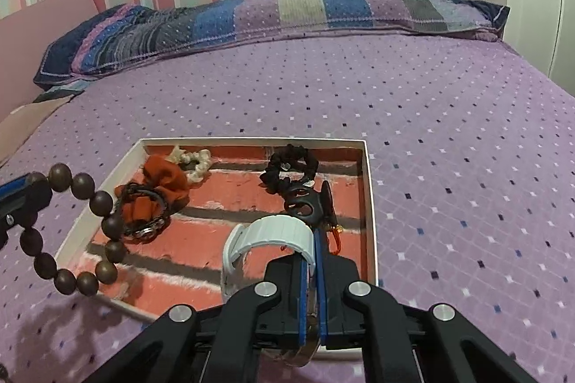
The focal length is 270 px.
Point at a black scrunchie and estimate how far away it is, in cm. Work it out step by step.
Pixel: (298, 157)
Edge pixels: (265, 184), (312, 154)
Apparent span = √((312 - 265)² + (184 - 154)²) = 56 px
Real span ≈ 6.5 cm
Depth = focal length × real span / apparent span = 270 × 6.5 / 56 = 31.3 cm
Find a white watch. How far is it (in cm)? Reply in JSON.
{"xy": [278, 229], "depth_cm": 10.5}
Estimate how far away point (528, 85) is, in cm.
53.5
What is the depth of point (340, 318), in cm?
6.9
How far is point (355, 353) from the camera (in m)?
0.150
